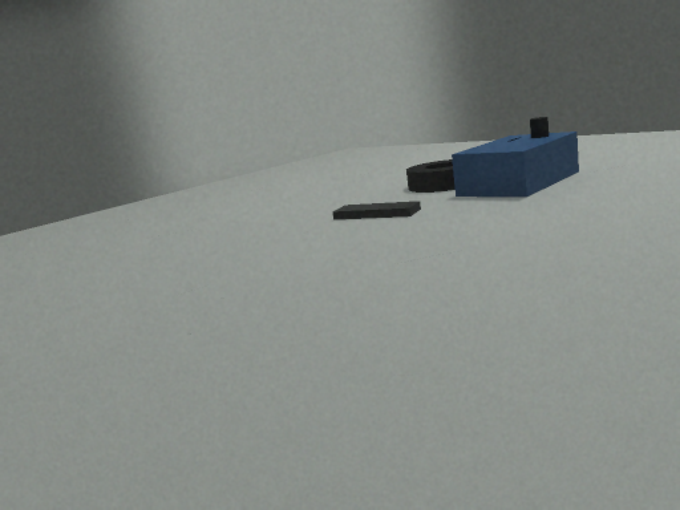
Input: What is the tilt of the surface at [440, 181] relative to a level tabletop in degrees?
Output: 90 degrees
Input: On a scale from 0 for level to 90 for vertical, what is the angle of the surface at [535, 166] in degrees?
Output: 90 degrees
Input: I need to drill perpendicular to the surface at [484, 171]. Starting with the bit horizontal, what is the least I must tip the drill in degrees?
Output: 0 degrees
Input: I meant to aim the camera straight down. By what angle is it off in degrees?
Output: 75 degrees
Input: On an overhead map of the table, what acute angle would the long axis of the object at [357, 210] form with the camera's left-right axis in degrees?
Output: 26 degrees
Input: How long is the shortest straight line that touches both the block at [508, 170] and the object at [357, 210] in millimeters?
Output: 47 millimetres
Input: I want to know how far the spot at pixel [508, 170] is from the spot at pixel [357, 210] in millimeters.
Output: 124 millimetres
